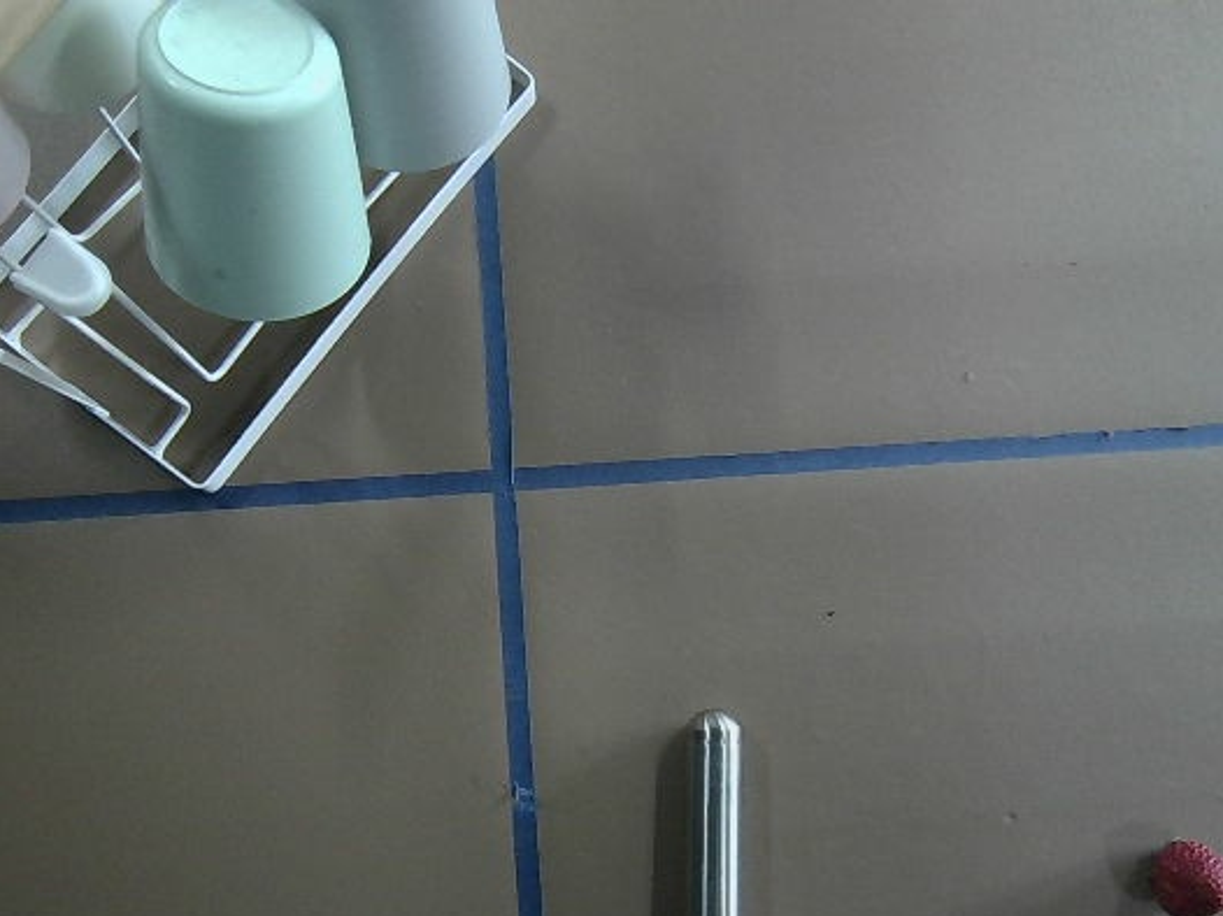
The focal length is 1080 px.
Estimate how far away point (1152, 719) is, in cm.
46.3
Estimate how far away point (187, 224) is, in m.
0.340
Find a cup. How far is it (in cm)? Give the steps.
Location: (254, 208)
Edge pixels: (143, 164), (355, 153)
Apparent span = √((355 − 143)² + (164 − 153)²) = 212 px
Physical span ≈ 6.3 cm
Distance from the camera = focal length × physical span ÷ apparent span = 1080 × 6.3 ÷ 212 = 32.1 cm
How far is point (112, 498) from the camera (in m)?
0.452
